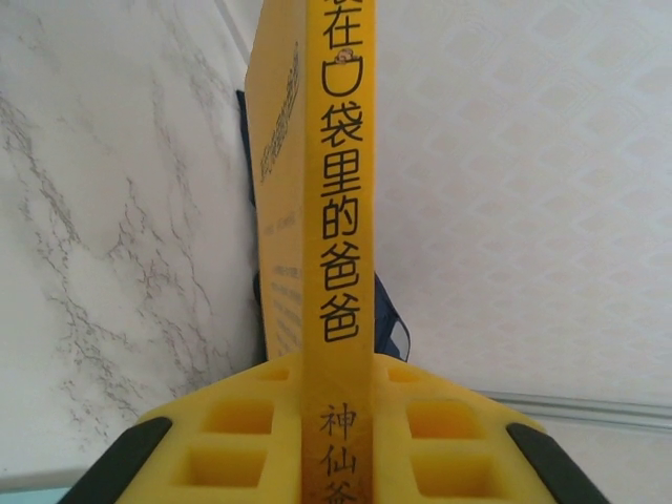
Compute the depth of the spot at pixel column 72, row 20 in camera coordinates.
a) 47.2 cm
b) 23.7 cm
b
Relative to the camera, is the spot at pixel column 465, row 427 farther off than the spot at pixel column 503, row 96?
a) No
b) Yes
a
Length of the straight line joining the spot at pixel column 347, row 169 and the spot at pixel column 322, row 130?
0.7 cm
Estimate the camera's range to the spot at pixel column 322, row 130.
a) 9.5 cm
b) 6.5 cm
b
Is the distance from the camera to the spot at pixel column 347, row 169 smaller than the distance from the camera to the spot at pixel column 255, row 249?
a) No
b) Yes
b
How far is the spot at pixel column 72, row 20 from the spot at pixel column 465, row 427?
a) 29.3 cm
b) 18.7 cm
a
Estimate the distance between the camera and the spot at pixel column 622, row 105.
a) 34.5 cm
b) 23.7 cm
a
